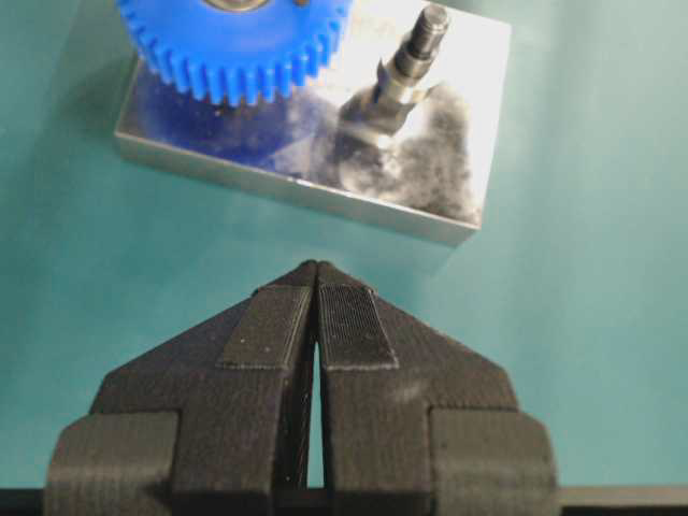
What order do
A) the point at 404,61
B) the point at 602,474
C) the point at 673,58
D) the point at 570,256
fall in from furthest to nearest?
the point at 673,58, the point at 570,256, the point at 602,474, the point at 404,61

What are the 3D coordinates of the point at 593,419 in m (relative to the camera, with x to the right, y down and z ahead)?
(0.108, 0.069, 0.281)

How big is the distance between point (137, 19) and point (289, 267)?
0.359ft

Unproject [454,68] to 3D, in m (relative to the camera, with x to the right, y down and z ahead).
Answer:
(0.053, -0.079, 0.292)

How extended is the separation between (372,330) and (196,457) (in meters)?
0.038

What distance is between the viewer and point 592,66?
1.085ft

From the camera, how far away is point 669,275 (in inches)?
12.02

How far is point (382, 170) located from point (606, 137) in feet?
0.397

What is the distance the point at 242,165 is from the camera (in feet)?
0.867

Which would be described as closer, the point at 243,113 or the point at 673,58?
the point at 243,113

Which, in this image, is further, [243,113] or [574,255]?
[574,255]

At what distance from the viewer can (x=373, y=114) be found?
0.279 metres

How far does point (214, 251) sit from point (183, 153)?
4.0 cm

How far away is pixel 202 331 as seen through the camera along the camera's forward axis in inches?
4.09

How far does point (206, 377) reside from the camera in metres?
0.085

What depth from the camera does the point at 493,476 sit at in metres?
0.072

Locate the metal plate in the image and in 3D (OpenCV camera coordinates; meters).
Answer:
(441,161), at (0.045, -0.037, 0.278)

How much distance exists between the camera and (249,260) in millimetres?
275
